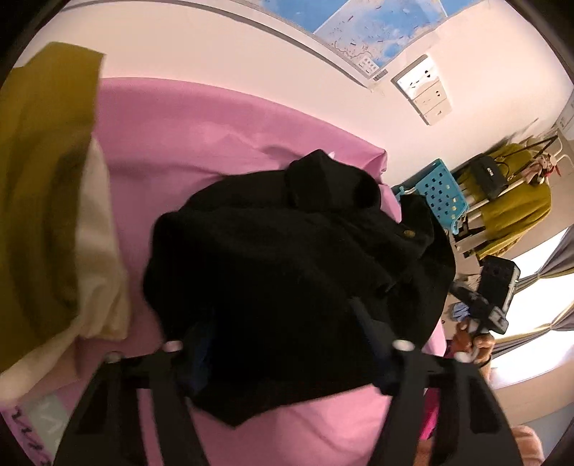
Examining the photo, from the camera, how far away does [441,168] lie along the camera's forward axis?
0.638 m

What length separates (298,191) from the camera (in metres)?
0.232

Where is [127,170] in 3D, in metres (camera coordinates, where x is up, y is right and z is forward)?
(0.069, -0.145, 0.154)

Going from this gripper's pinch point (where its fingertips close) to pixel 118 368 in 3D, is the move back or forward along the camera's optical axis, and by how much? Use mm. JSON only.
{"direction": "back", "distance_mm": 76}

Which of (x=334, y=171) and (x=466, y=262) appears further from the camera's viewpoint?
(x=466, y=262)

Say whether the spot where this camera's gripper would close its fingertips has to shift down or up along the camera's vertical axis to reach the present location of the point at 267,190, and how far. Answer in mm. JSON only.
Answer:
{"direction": "up", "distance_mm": 91}

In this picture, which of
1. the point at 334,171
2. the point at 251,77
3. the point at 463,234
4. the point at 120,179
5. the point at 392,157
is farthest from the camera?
the point at 463,234

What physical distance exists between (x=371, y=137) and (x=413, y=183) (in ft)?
1.683

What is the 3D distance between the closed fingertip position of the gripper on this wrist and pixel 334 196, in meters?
0.147

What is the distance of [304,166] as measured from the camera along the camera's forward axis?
0.241 metres

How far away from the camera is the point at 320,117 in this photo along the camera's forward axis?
0.926ft

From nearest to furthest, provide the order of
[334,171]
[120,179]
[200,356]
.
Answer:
[200,356] < [120,179] < [334,171]

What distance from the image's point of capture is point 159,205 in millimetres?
168

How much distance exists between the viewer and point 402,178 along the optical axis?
70.1cm

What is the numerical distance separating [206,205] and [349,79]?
0.237 metres

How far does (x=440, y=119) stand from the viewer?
0.357 metres

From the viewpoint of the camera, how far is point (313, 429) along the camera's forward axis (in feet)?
0.512

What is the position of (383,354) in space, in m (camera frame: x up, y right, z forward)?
(-0.044, 0.039, 0.075)

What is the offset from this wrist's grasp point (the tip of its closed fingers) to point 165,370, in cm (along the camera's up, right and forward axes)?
(-0.7, -4.1, -7.3)

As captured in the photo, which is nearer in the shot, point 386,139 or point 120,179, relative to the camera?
point 120,179

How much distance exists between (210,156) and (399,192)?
2.596 feet

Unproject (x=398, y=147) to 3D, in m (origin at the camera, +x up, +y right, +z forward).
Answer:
(0.240, 0.270, 0.447)

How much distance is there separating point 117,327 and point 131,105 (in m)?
0.193

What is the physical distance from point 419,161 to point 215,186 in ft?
2.216

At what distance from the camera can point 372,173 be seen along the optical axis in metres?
0.449

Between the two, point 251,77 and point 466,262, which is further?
point 466,262

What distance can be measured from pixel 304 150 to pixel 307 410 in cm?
34.1
